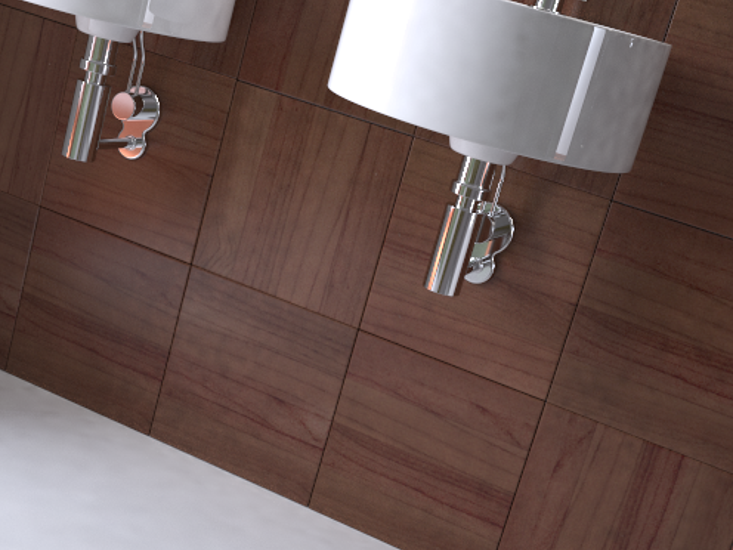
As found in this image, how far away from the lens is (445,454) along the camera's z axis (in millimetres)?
2051

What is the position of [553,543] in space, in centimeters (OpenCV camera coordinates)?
(28, 41, 200)

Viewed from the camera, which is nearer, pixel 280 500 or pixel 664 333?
pixel 664 333

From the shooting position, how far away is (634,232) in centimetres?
190

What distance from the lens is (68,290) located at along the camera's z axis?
228 centimetres

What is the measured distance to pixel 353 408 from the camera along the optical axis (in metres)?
2.10

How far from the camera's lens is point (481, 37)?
5.02 feet

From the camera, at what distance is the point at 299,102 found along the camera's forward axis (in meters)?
2.08

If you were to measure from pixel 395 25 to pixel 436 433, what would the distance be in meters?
0.73

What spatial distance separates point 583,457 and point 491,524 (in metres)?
0.18

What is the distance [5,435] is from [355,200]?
0.68 metres

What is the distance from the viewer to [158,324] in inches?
87.4

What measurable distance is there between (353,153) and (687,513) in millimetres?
734

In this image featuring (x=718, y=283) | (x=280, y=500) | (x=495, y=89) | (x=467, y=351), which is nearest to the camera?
(x=495, y=89)

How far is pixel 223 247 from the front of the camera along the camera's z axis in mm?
2157

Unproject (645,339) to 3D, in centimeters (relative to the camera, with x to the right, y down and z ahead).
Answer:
(40, 9, 191)

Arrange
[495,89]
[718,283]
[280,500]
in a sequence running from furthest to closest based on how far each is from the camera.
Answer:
[280,500]
[718,283]
[495,89]

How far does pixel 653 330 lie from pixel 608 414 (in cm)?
14

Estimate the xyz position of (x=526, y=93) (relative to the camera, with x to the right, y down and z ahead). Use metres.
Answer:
(0.19, -0.21, 1.54)

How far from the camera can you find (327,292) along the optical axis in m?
2.09

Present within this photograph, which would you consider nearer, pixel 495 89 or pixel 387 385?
pixel 495 89

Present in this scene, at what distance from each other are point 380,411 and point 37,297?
0.67 meters

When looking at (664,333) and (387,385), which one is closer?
(664,333)
